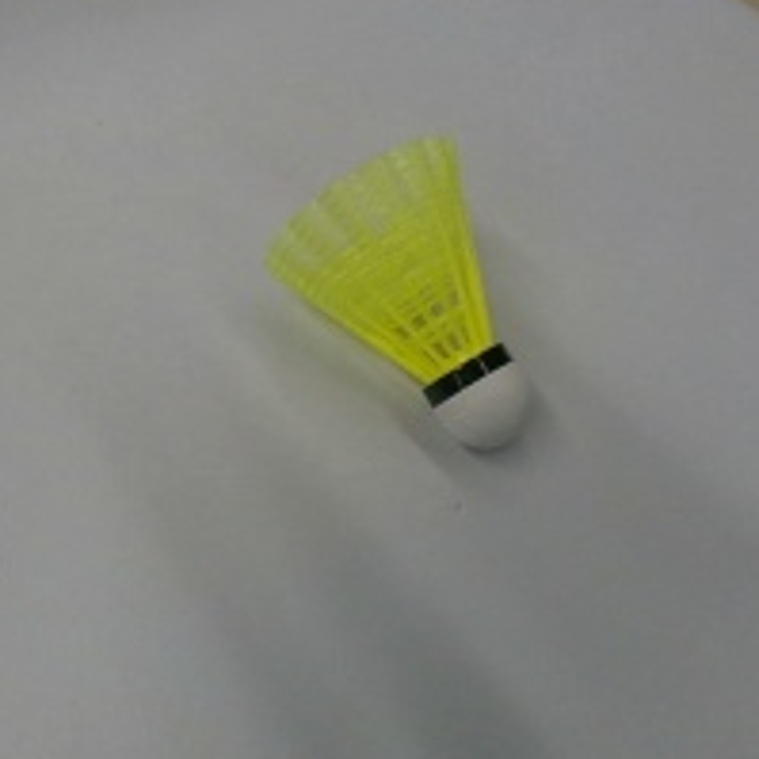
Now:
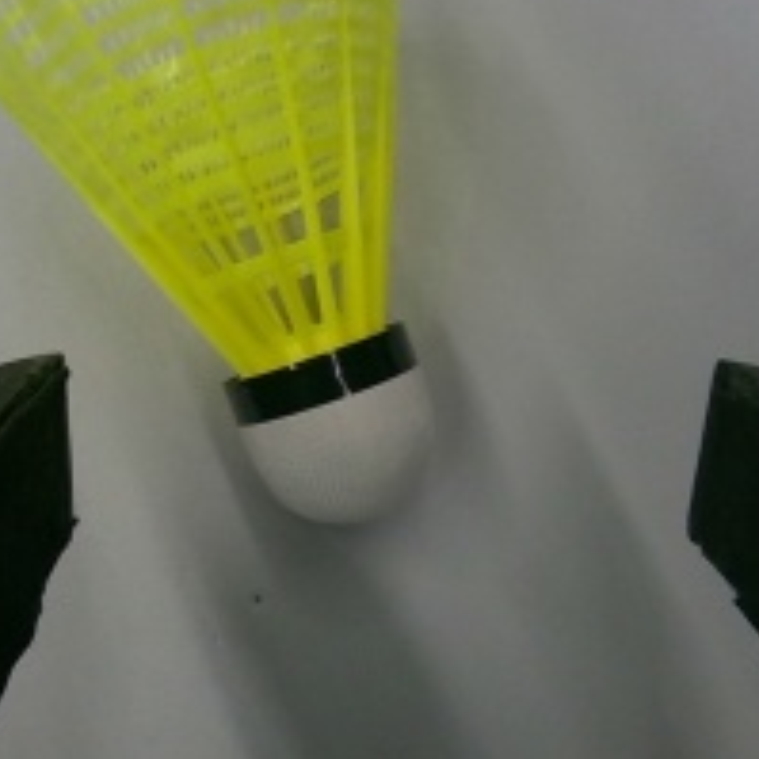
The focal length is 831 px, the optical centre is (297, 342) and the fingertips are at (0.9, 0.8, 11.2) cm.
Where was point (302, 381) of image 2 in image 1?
[457, 377]
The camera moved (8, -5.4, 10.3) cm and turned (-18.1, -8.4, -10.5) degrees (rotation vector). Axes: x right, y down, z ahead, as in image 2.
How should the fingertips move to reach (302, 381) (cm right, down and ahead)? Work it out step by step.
Same point in image 1: (457, 377)
Lens distortion: small
With the camera's turn undone = (457, 377) rotated by (18.1, 8.4, 10.5) degrees = (611, 149)
Shift in x = 611 - 302 = 309 px
Pixels from centre = 611 - 297 = 314 px
Depth = (focal length * move right - pixels from centre * move ahead) / shift = (831 * 8 - 314 * 10.3) / 309 = (6648 - 3234.2) / 309 = 3413.8 / 309 = 11.0 cm
Right of the camera = (x - centre x) * depth / focal length = (302 - 297) * 11.0 / 831 = 0.1 cm
Down from the camera = (y - centre y) * depth / focal length = (381 - 342) * 11.0 / 831 = 0.5 cm
From the fingertips = (right, down, depth) - fingertips = (0.1, 0.5, 11.0) - (0.9, 0.8, 11.2) = (-0.8, -0.3, -0.2) cm
If I closed now, would that point be between the fingertips? yes
